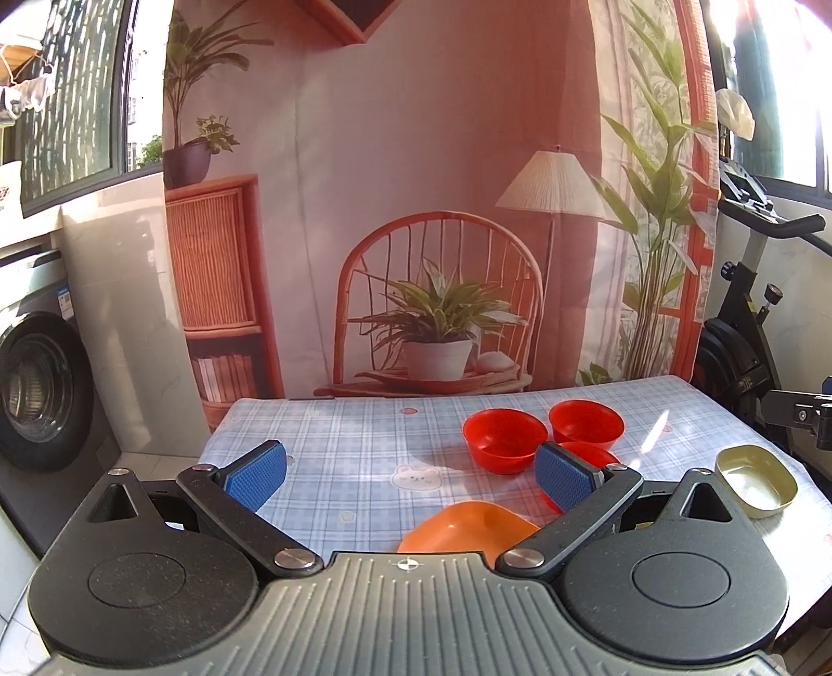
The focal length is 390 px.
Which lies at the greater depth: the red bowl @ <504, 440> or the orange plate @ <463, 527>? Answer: the red bowl
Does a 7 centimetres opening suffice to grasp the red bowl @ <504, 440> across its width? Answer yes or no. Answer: no
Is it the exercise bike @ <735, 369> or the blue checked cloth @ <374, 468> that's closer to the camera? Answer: the blue checked cloth
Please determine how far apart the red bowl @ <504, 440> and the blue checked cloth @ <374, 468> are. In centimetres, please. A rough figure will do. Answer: 19 centimetres
